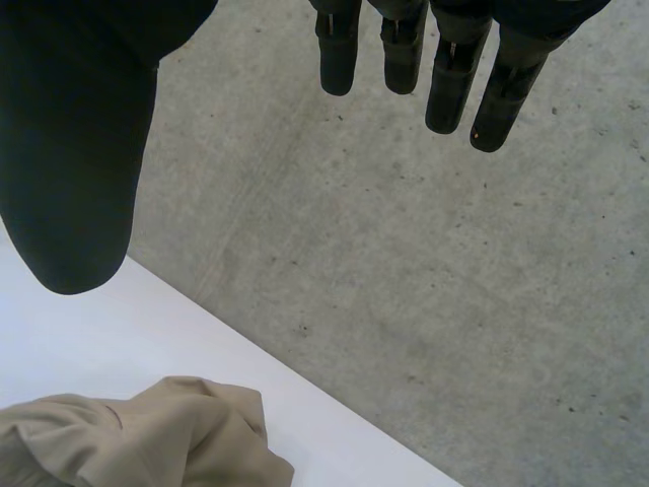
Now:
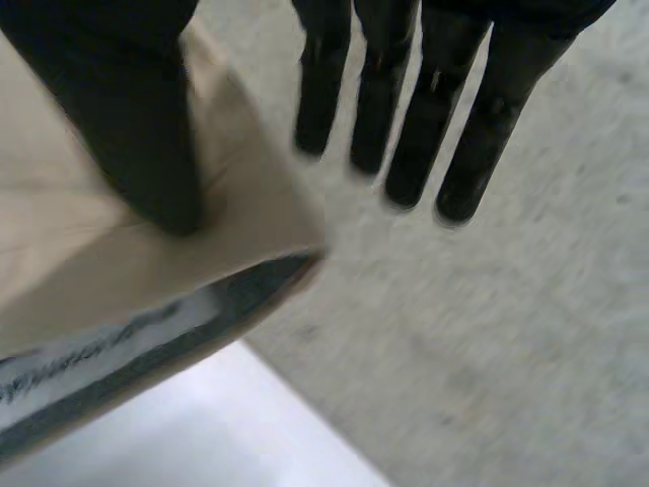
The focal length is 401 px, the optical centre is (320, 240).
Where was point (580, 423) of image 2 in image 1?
[501, 367]
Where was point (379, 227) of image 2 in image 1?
[344, 246]
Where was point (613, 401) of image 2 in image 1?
[521, 349]
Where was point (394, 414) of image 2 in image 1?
[374, 379]
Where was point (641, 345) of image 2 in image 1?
[537, 308]
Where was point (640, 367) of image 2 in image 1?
[537, 323]
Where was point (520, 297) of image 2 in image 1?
[452, 285]
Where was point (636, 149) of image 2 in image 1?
[522, 166]
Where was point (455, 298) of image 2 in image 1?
[406, 292]
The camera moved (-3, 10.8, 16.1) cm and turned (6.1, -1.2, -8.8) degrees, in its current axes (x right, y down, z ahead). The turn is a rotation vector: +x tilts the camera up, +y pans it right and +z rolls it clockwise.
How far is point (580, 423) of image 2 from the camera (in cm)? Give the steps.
Same point in image 1: (501, 367)
Lens distortion: small
Without the rotation = (501, 367) rotated by (-6.1, 1.2, 8.8) degrees = (493, 446)
Shift in x = 493 − 580 = -87 px
Pixels from centre = 493 − 320 = 173 px
Depth = (focal length × move right − pixels from centre × move ahead) / shift = (401 × (-3) − 173 × 16.1) / (-87) = (-1203 − 2785.3) / (-87) = -3988.3 / (-87) = 45.8 cm
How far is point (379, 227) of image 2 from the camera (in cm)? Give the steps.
Same point in image 1: (344, 246)
Lens distortion: small
Without the rotation = (344, 246) rotated by (-6.1, 1.2, 8.8) degrees = (348, 293)
Shift in y = 293 − 227 = 66 px
Pixels from centre = 293 − 240 = 53 px
Depth = (focal length × move down − pixels from centre × move ahead) / shift = (401 × 10.8 − 53 × 16.1) / 66 = (4330.8 − 853.3) / 66 = 3477.5 / 66 = 52.7 cm
